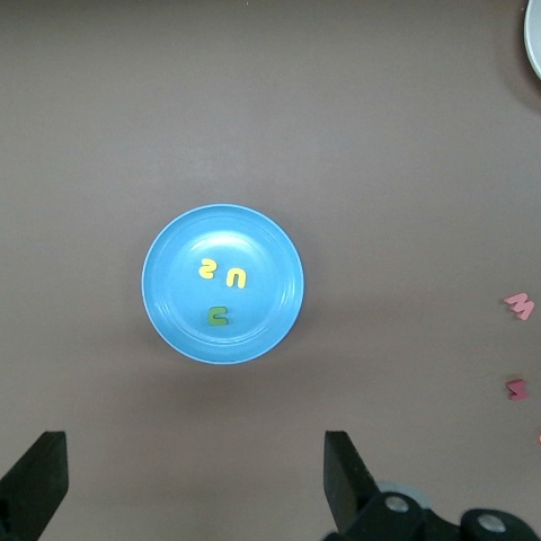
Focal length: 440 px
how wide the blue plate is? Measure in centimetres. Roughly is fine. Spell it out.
twenty centimetres
